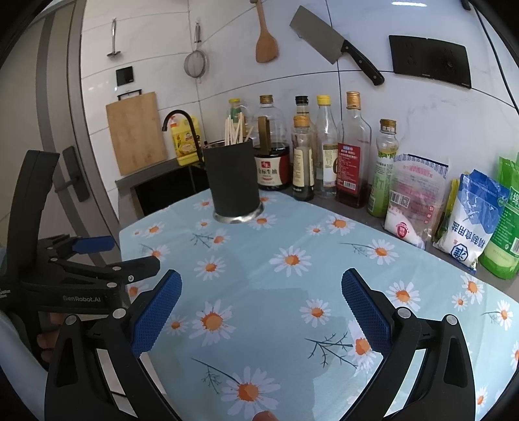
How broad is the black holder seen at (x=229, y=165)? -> Maybe 10 cm.
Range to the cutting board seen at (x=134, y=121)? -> 72 cm or so.
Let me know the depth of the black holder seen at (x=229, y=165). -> Its depth is about 37 cm.
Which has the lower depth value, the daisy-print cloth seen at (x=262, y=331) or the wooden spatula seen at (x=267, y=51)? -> Should be the daisy-print cloth.
